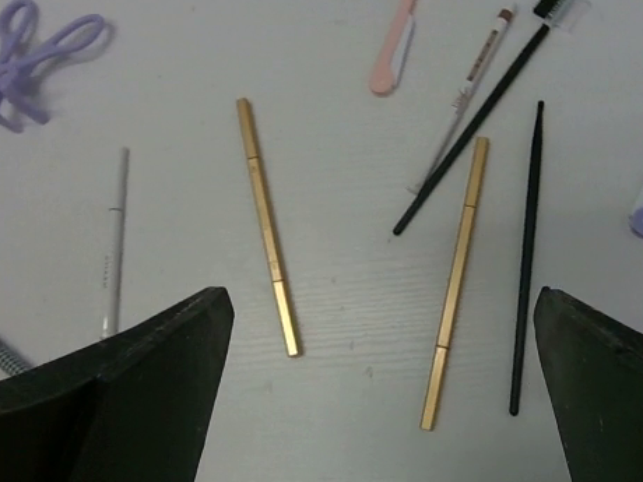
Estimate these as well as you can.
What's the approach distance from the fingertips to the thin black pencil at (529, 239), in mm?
95 mm
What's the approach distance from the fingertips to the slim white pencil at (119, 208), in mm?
132 mm
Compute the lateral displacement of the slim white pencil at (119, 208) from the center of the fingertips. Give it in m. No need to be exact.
Left 0.15 m
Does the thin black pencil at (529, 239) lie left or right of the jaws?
Right
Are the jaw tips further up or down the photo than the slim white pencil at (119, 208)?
Down
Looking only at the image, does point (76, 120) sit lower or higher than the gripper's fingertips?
Higher
